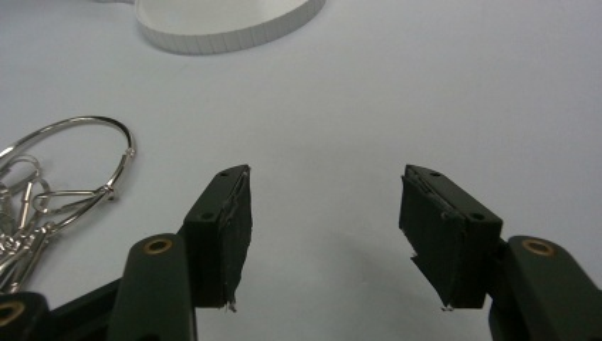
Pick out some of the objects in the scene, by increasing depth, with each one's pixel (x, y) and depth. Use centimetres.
metal ring with clips: [105, 192]; 15.3 cm
white round plastic object: [175, 26]; 23.6 cm

